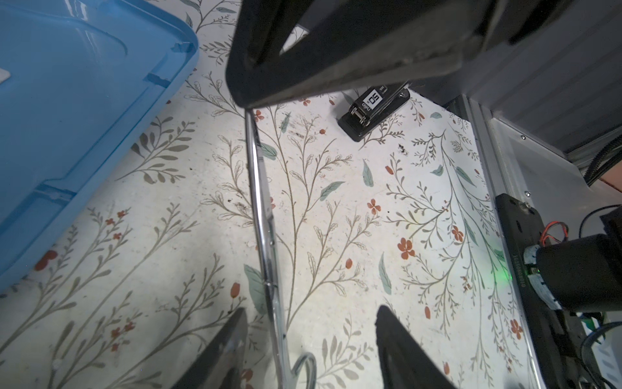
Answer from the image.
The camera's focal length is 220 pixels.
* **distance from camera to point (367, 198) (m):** 0.21
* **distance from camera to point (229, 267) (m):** 0.15
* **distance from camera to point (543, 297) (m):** 0.22
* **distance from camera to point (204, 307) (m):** 0.13
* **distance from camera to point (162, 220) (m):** 0.14
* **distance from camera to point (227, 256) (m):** 0.15
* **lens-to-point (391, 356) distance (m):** 0.08
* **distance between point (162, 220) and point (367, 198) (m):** 0.17
